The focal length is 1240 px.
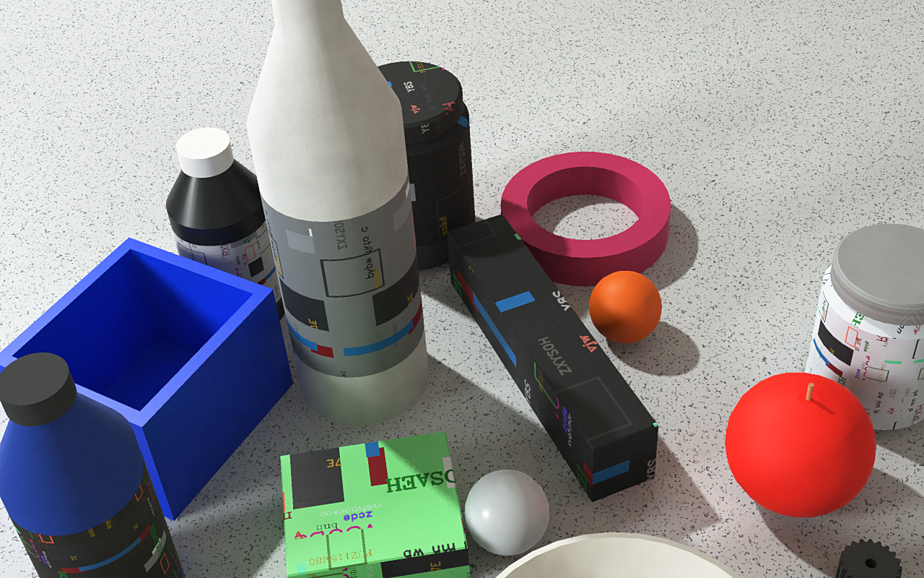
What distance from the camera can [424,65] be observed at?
764 millimetres

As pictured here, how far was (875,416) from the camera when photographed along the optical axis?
0.67 meters

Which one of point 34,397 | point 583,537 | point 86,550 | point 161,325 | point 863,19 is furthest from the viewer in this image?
point 863,19

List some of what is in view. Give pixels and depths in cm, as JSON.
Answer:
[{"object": "bottle", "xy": [221, 211], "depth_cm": 69.9}, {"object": "box", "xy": [374, 511], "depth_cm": 62.2}]

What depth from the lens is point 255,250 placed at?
28.45 inches

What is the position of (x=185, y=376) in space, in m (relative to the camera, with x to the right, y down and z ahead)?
(-0.141, 0.045, 0.632)

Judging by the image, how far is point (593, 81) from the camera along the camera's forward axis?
0.95 meters

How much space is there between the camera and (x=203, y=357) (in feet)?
2.10

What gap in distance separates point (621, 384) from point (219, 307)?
23.1 cm

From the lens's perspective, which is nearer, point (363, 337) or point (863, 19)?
point (363, 337)

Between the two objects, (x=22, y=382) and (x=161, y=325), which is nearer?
(x=22, y=382)

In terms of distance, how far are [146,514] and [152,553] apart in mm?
23

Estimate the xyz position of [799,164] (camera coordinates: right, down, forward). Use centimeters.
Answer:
(23.4, -8.6, 85.8)

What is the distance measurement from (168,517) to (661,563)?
0.862 feet

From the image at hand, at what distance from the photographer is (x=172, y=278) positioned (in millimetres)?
707

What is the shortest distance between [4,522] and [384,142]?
0.30 meters

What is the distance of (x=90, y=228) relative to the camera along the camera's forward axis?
0.85 metres

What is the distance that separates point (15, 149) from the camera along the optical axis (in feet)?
3.03
